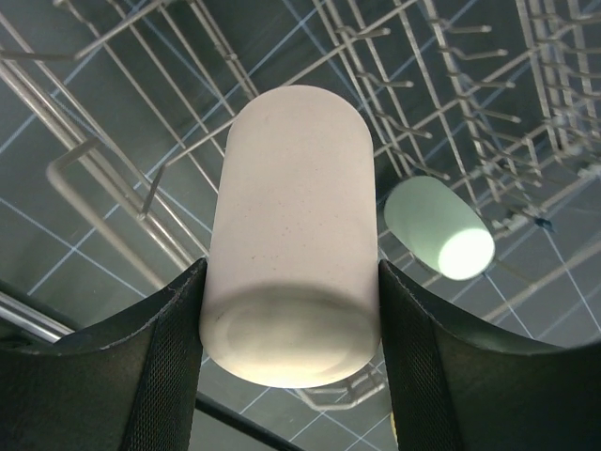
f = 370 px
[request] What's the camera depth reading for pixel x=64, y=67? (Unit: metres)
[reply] around 0.321 metres
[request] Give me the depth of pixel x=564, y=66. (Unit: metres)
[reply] around 0.436 metres
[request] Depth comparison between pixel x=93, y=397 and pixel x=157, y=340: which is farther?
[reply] pixel x=157, y=340
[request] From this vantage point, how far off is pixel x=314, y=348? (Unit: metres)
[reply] around 0.121 metres
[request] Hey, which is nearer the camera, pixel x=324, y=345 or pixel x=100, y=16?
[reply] pixel x=324, y=345
